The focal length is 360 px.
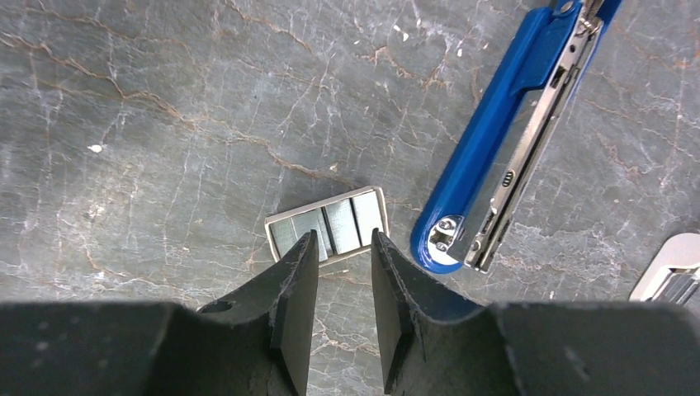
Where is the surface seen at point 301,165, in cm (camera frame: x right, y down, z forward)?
(-2.3, -1.7, 17.7)

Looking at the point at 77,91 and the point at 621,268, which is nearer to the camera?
the point at 77,91

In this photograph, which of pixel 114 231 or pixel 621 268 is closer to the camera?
pixel 114 231

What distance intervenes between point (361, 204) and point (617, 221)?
181 millimetres

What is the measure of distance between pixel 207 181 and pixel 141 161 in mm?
29

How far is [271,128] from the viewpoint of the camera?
17.0cm

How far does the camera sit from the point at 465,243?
171 millimetres

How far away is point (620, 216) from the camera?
0.23 meters

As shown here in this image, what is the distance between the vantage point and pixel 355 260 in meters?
0.19

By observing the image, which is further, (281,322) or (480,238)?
(480,238)

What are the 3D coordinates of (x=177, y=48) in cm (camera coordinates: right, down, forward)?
(-7.4, -6.6, 15.4)

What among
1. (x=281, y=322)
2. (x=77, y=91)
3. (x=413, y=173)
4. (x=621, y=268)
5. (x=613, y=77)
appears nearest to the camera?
(x=281, y=322)

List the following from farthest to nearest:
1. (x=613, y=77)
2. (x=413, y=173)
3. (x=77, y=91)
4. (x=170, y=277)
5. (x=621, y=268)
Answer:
(x=621, y=268) > (x=613, y=77) > (x=413, y=173) > (x=170, y=277) > (x=77, y=91)

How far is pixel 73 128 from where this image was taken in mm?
150

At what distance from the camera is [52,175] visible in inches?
5.96

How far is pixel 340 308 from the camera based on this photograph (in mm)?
196

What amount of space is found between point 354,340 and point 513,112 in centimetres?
15.1

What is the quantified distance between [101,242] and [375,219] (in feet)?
0.42

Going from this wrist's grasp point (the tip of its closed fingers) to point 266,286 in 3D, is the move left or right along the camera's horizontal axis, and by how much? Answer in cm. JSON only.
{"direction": "left", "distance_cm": 1.9}

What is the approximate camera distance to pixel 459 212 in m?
0.19

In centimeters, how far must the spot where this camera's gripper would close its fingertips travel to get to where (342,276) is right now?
5.0

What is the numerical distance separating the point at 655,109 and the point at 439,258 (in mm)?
173

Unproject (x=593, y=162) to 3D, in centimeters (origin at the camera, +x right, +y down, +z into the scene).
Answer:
(15.2, -2.3, 22.0)

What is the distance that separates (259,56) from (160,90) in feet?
0.15

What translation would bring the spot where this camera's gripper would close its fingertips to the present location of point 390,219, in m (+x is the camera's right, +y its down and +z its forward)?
(0.025, -0.006, 0.044)

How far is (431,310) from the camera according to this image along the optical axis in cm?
7.0

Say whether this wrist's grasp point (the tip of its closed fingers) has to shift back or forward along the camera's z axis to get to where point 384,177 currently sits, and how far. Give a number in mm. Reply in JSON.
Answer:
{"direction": "forward", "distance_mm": 39}
